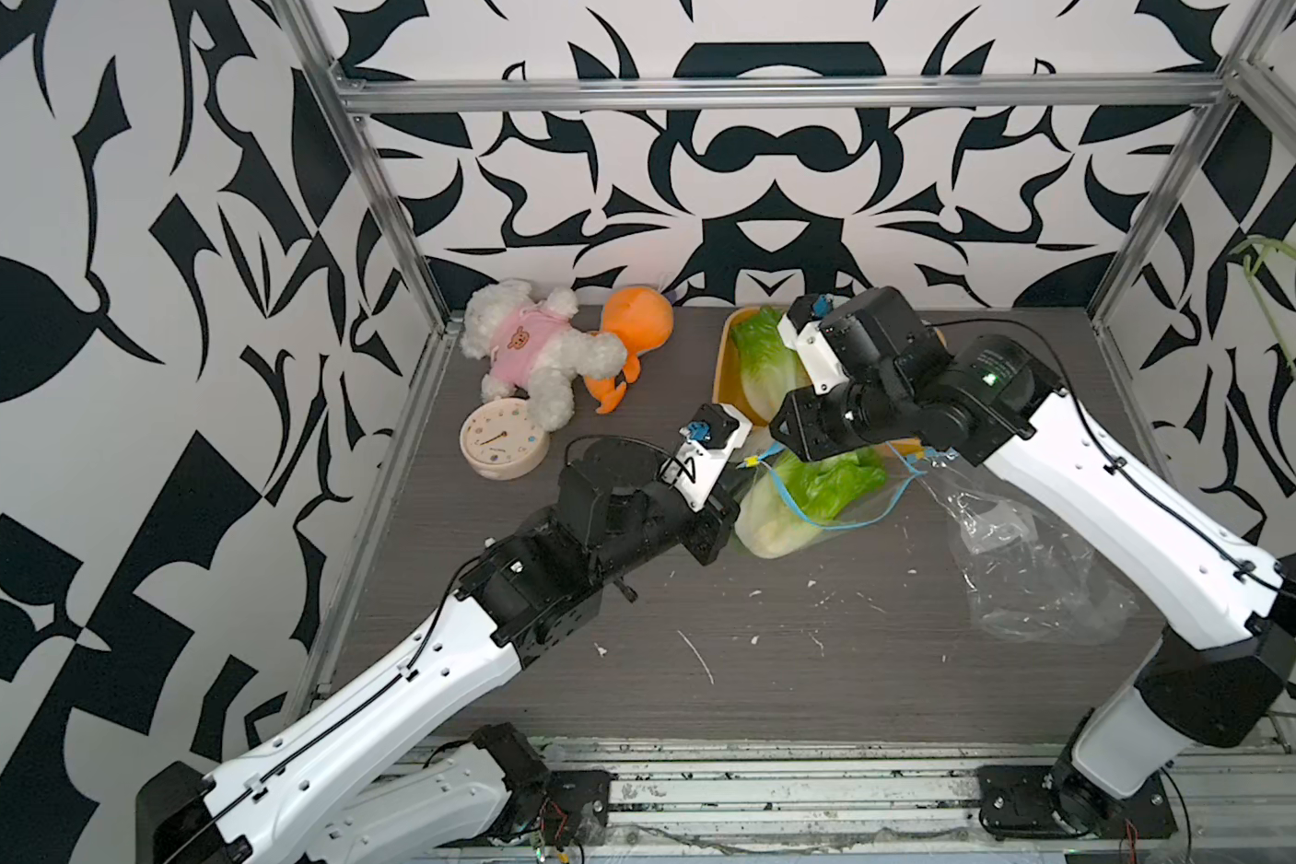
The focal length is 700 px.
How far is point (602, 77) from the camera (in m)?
0.949
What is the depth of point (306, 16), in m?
0.861
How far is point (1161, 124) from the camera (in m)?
1.015
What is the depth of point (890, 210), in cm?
112.5
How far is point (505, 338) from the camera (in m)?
1.085
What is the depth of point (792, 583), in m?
0.922
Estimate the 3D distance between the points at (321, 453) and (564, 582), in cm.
60.5
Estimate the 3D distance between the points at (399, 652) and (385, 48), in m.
0.791
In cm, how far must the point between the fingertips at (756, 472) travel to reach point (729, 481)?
6.9
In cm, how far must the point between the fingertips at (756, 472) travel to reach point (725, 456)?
10.9
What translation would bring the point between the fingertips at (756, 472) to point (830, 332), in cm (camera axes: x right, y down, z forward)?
5.3, -12.8, -16.6
